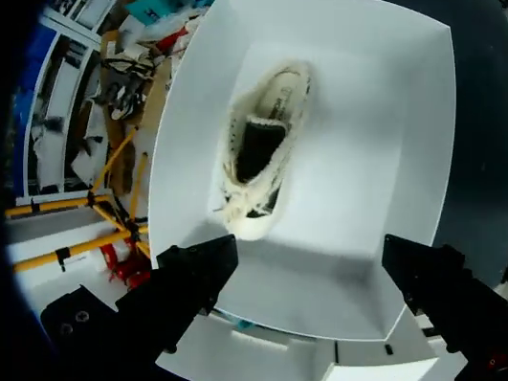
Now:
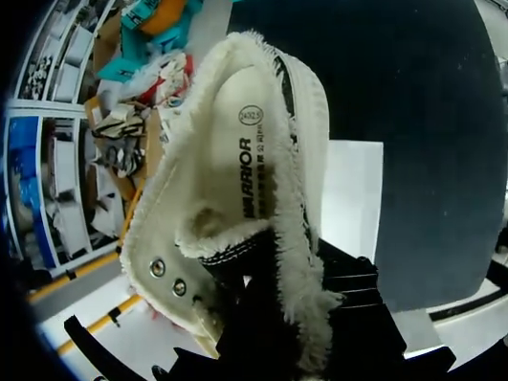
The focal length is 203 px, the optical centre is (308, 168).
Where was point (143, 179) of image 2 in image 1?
[134, 128]
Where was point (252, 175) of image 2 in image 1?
moved
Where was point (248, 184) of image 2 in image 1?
moved
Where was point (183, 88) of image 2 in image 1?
hidden
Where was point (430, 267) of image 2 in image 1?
[463, 234]
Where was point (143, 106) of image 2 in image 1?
[158, 52]
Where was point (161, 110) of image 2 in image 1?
[174, 60]
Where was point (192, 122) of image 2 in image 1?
moved
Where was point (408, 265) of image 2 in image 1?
[442, 224]
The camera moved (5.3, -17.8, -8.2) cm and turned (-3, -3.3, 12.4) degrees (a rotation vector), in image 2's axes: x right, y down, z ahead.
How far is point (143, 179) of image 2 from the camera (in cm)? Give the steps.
Match in image 1: (134, 128)
Lens distortion: too large to triangulate
Depth ≈ 123.9 cm
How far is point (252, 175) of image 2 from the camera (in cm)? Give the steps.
Match in image 1: it moved, so can't triangulate
Depth ≈ 10.4 cm
